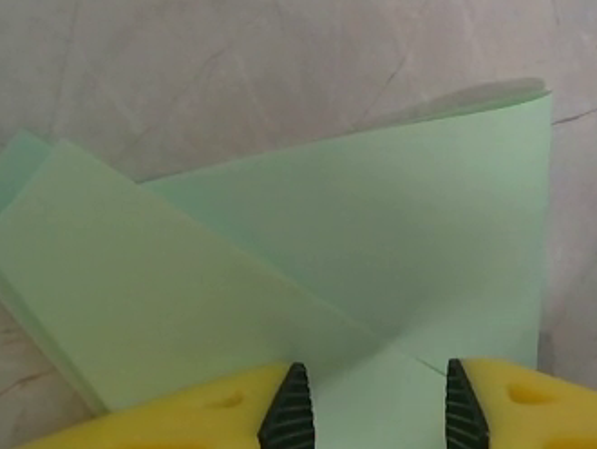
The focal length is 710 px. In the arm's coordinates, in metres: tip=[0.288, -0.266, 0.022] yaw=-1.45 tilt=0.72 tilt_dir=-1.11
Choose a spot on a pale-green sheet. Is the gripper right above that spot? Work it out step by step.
Pale-green sheet: pixel (341, 214)
Spot straight below the gripper: (342, 373)
Error right in the image ≈ 0.000 m
Error up in the image ≈ 0.023 m
Image right, in the arm's axes = (cos(yaw), sin(yaw)) = (cos(-1.45), sin(-1.45)) = (0.121, -0.993)
Image up, in the arm's axes = (-sin(yaw), cos(yaw)) = (0.993, 0.121)
Move = error right × image right + error up × image up = 0.000 × (0.121, -0.993) + 0.023 × (0.993, 0.121) = (0.023, 0.003) m
New position = tip + move = (0.288, -0.266) + (0.023, 0.003) = (0.311, -0.263) m
Length of the move = √(0.023² + 0.003²) = 0.023 m
Lined up (within 0.02 m)? 0.023 ≥ 0.02, so no
